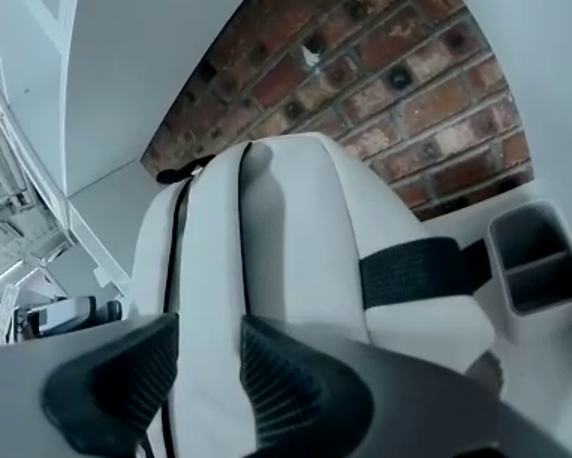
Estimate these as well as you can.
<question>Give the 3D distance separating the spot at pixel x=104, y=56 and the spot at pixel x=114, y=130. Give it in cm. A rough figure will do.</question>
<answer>about 19 cm</answer>
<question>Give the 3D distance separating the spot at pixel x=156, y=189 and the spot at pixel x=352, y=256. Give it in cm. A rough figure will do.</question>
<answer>about 57 cm</answer>
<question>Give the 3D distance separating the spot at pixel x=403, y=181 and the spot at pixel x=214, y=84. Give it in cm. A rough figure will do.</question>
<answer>about 40 cm</answer>
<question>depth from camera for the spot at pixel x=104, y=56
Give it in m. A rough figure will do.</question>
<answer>about 0.14 m</answer>
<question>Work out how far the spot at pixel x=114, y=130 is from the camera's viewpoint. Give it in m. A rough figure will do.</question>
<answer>about 0.29 m</answer>
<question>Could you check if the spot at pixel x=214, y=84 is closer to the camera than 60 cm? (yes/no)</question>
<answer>yes</answer>
